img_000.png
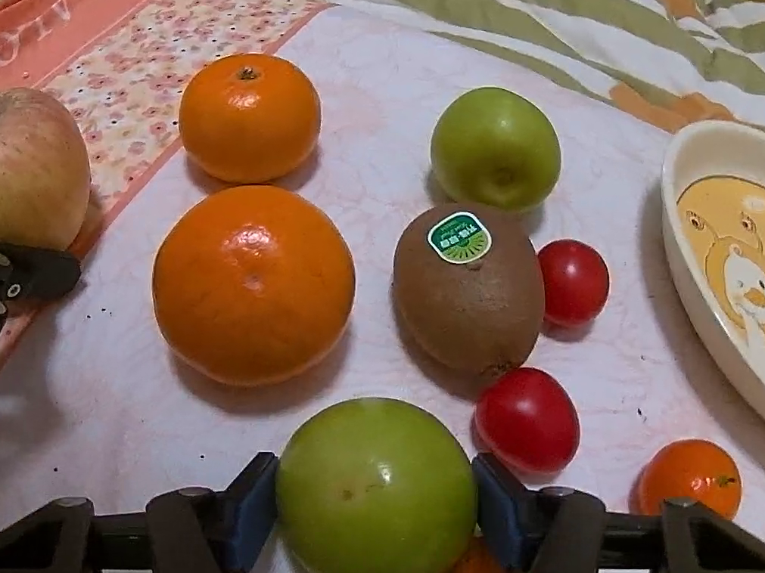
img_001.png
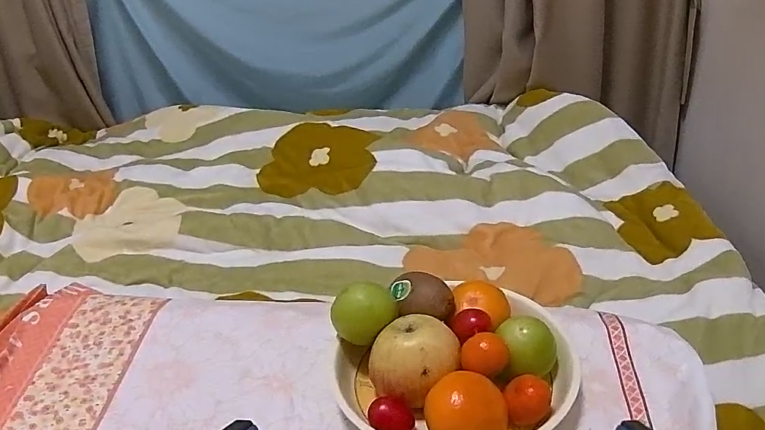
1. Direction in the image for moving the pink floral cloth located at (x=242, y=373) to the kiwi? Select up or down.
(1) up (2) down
1
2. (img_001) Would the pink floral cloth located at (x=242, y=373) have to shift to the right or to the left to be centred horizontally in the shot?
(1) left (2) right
2
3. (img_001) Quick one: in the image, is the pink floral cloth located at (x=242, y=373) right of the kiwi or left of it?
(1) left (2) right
1
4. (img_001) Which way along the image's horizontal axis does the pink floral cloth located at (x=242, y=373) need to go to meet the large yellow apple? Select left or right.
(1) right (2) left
1
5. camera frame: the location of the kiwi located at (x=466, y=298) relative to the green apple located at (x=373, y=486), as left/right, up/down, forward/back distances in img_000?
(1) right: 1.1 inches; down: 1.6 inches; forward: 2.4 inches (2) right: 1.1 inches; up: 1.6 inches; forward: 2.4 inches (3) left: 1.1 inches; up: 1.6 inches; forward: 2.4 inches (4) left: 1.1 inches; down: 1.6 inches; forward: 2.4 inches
2
